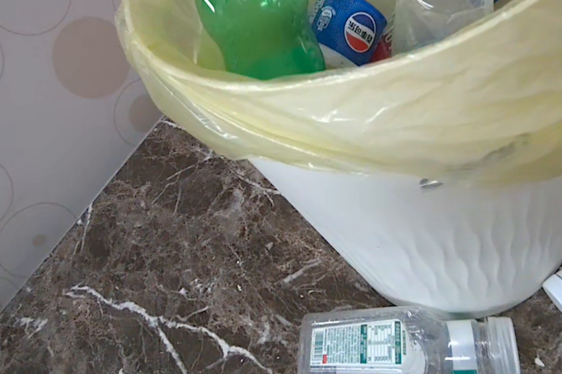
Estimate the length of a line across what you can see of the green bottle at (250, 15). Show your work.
True size ≈ 6.3 cm
Endpoints: (204, 27), (307, 2)
Size in the image = √((307 − 204)² + (27 − 2)²) = 106 px
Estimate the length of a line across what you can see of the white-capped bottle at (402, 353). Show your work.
True size ≈ 15.8 cm
Endpoints: (299, 356), (516, 350)
Size in the image = √((516 − 299)² + (356 − 350)²) = 217 px
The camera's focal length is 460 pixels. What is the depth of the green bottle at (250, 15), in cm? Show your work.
Depth = focal length × true size ÷ size in the image = 460 × 6.3 ÷ 106 = 27.3 cm
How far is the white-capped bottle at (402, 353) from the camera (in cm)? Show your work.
Depth = focal length × true size ÷ size in the image = 460 × 15.8 ÷ 217 = 33.5 cm
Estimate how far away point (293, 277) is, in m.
0.462
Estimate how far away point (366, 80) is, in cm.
14.7
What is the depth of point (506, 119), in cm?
17.4
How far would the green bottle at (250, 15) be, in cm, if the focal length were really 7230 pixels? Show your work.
Depth = focal length × true size ÷ size in the image = 7230 × 6.3 ÷ 106 = 429.7 cm
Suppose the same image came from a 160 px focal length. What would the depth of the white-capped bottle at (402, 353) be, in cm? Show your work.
Depth = focal length × true size ÷ size in the image = 160 × 15.8 ÷ 217 = 11.6 cm
